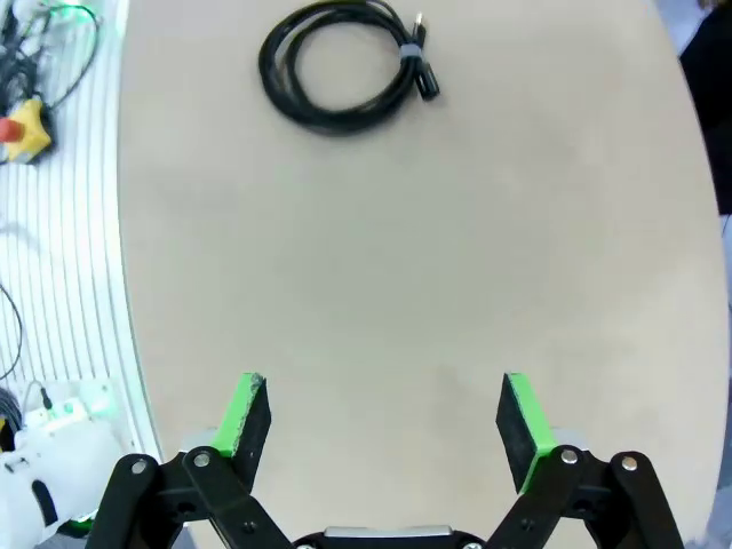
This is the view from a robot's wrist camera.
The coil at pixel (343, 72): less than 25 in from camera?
Yes.
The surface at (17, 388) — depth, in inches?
19.9 in.
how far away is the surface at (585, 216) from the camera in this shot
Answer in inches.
12.6 in.
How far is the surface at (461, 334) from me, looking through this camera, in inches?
12.9 in.
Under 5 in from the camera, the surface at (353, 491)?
No.
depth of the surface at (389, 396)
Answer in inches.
13.1 in.
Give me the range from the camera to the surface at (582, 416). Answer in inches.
12.8 in.
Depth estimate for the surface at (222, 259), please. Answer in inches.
13.2 in.
